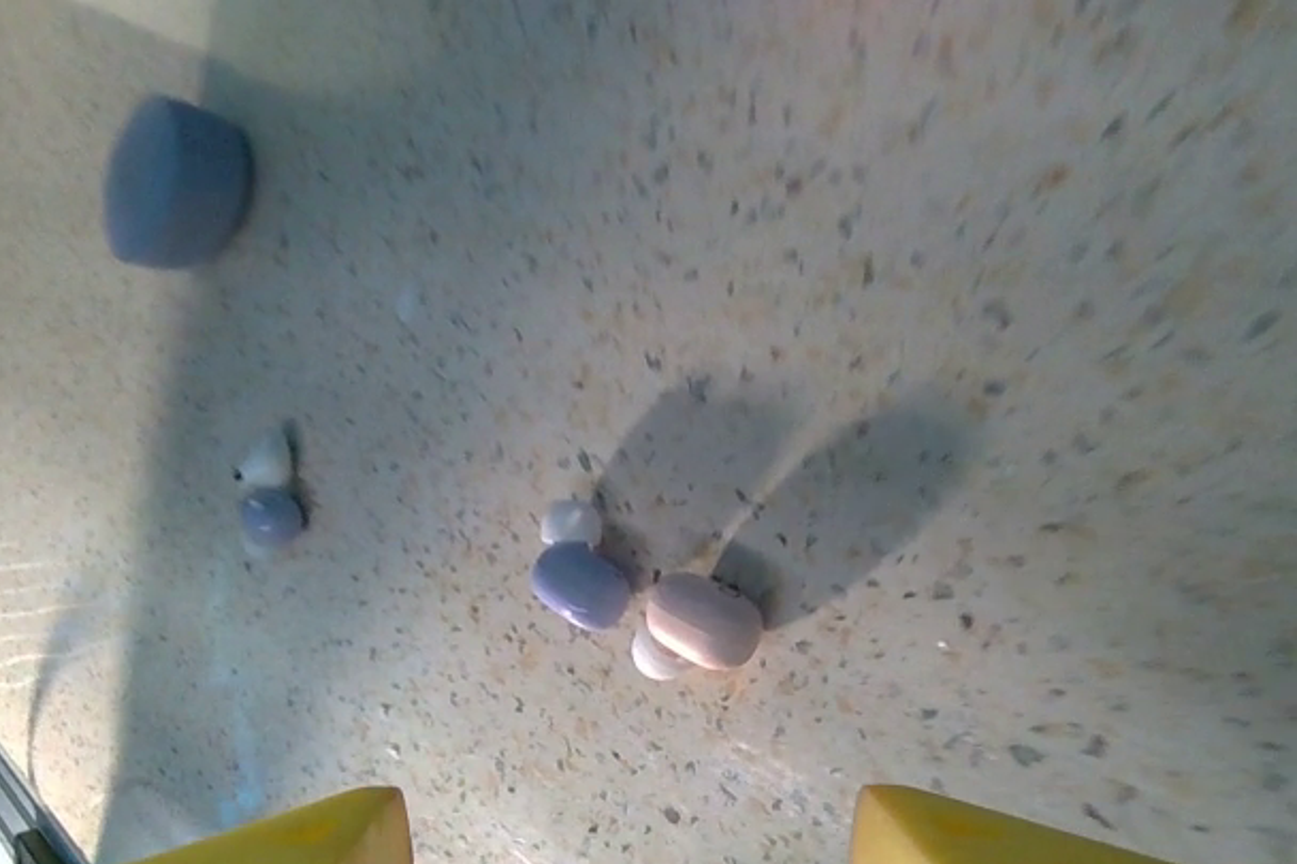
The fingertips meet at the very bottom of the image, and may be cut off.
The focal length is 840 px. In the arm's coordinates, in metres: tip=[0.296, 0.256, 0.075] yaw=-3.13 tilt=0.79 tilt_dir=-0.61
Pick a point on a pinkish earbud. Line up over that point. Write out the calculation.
Pinkish earbud: at (700, 619)
Going straight down, the gripper lands at: (861, 716)
Offset right in the image ≈ -0.023 m
Offset up in the image ≈ 0.016 m
Image right, in the arm's axes = (cos(yaw), sin(yaw)) = (cos(-3.13), sin(-3.13)) = (-1.000, -0.012)
Image up, in the arm's axes = (-sin(yaw), cos(yaw)) = (0.012, -1.000)
Move = offset right × image right + offset up × image up = -0.023 × (-1.000, -0.012) + 0.016 × (0.012, -1.000) = (0.023, -0.016) m
Goal = tip + move = (0.296, 0.256) + (0.023, -0.016) = (0.319, 0.240) m
Length of the move = √(0.023² + (-0.016)²) = 0.028 m
Lined up before moving (within 0.02 m)? 0.028 ≥ 0.02, so no
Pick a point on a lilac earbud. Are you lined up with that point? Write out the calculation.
Lilac earbud: at (577, 583)
Going straight down, the gripper lands at: (861, 716)
Offset right in the image ≈ -0.052 m
Offset up in the image ≈ 0.021 m
Image right, in the arm's axes = (cos(yaw), sin(yaw)) = (cos(-3.13), sin(-3.13)) = (-1.000, -0.012)
Image up, in the arm's axes = (-sin(yaw), cos(yaw)) = (0.012, -1.000)
Move = offset right × image right + offset up × image up = -0.052 × (-1.000, -0.012) + 0.021 × (0.012, -1.000) = (0.052, -0.020) m
Goal = tip + move = (0.296, 0.256) + (0.052, -0.020) = (0.348, 0.236) m
Length of the move = √(0.052² + (-0.020)²) = 0.056 m
Lined up (within 0.02 m)? 0.056 ≥ 0.02, so no
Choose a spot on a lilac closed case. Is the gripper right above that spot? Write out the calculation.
Lilac closed case: at (178, 180)
Going straight down, the gripper lands at: (861, 716)
Offset right in the image ≈ -0.193 m
Offset up in the image ≈ 0.130 m
Image right, in the arm's axes = (cos(yaw), sin(yaw)) = (cos(-3.13), sin(-3.13)) = (-1.000, -0.012)
Image up, in the arm's axes = (-sin(yaw), cos(yaw)) = (0.012, -1.000)
Move = offset right × image right + offset up × image up = -0.193 × (-1.000, -0.012) + 0.130 × (0.012, -1.000) = (0.195, -0.128) m
Goal = tip + move = (0.296, 0.256) + (0.195, -0.128) = (0.491, 0.128) m
Length of the move = √(0.195² + (-0.128)²) = 0.233 m
Lined up (within 0.02 m)? 0.233 ≥ 0.02, so no
